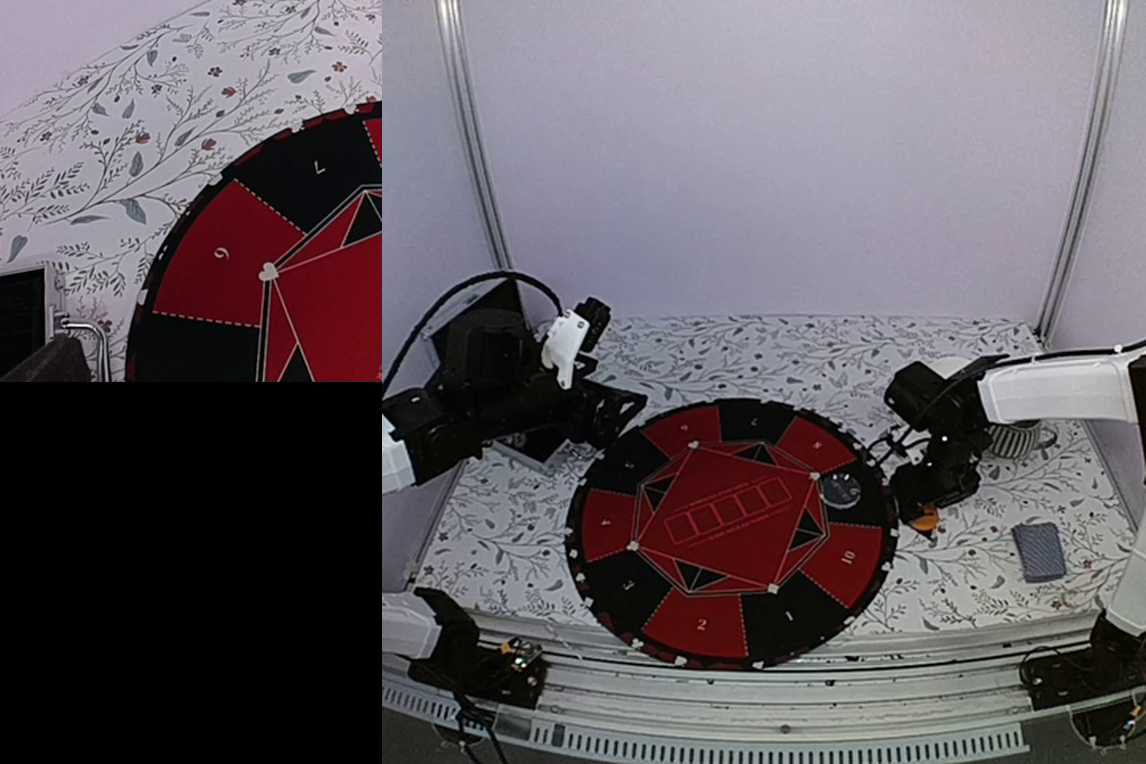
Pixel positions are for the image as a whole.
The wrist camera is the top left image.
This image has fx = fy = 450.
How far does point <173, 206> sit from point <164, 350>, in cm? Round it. about 13 centimetres
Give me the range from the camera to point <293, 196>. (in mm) about 385 millimetres
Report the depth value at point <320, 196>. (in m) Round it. about 0.38 metres
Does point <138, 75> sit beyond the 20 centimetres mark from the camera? yes
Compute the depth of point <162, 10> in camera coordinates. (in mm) about 568 millimetres
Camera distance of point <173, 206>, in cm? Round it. about 41 centimetres
